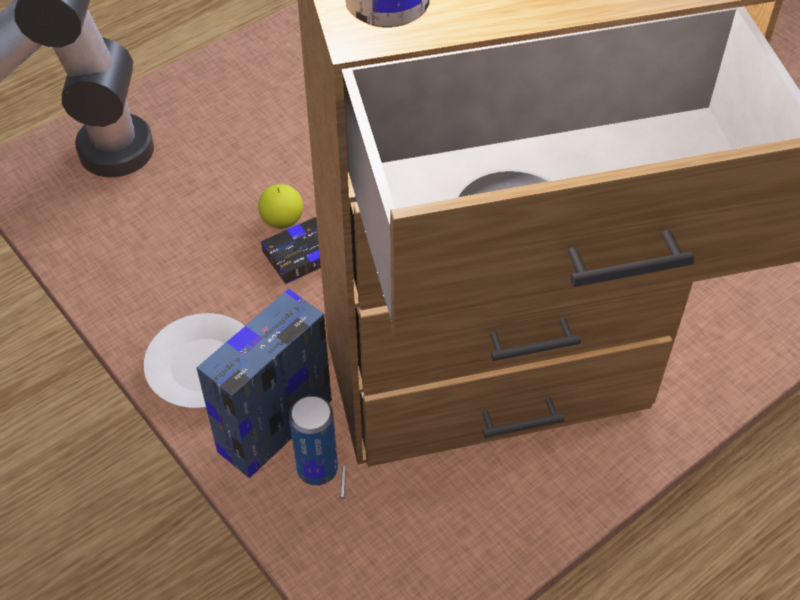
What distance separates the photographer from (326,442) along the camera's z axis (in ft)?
4.554

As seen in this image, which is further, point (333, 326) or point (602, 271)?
point (333, 326)

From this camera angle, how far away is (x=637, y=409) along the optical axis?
151.7 cm

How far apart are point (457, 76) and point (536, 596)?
667mm

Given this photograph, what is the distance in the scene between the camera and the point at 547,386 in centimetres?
141.8

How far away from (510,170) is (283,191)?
0.685 metres

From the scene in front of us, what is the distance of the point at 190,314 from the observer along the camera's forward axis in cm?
163.1

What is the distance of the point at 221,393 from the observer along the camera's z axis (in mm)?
1337

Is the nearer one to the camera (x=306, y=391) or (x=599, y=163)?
(x=599, y=163)

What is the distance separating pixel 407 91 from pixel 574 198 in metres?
0.228

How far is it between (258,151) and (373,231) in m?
0.865

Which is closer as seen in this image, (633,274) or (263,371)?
(633,274)

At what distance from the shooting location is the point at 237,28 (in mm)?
3088

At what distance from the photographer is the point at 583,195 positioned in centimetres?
89.4

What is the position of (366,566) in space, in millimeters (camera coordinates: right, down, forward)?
(-40, 322, 1396)

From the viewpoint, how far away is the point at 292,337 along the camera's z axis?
136.6 centimetres

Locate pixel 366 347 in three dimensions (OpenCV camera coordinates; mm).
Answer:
(-37, 52, 1264)
